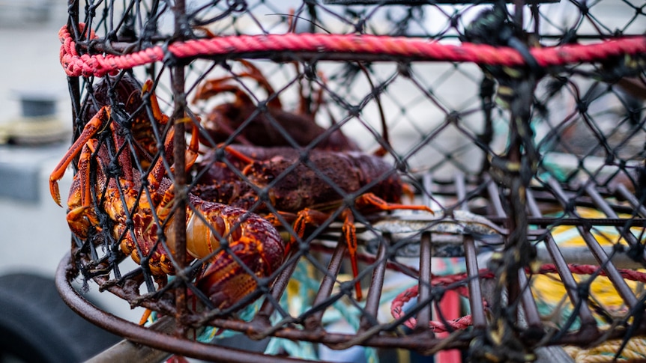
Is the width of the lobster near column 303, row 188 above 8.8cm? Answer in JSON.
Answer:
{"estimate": true}
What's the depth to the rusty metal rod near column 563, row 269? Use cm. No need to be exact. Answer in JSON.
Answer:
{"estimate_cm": 67}
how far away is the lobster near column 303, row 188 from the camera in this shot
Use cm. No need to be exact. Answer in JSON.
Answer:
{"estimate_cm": 87}
